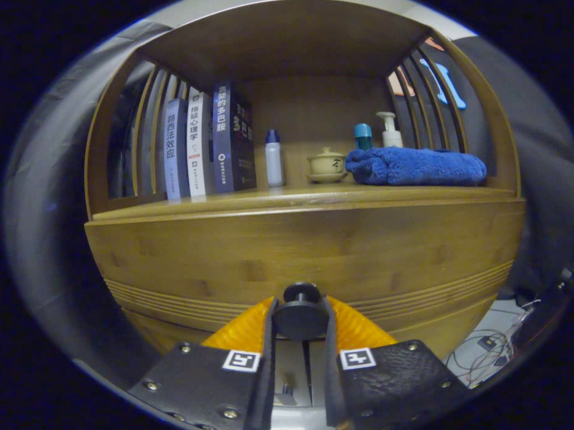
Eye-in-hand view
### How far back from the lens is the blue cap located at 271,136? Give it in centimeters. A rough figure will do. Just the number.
39

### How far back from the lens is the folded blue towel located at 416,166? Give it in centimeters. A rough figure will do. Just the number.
18

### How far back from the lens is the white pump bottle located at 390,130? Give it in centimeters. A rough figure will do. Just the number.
36

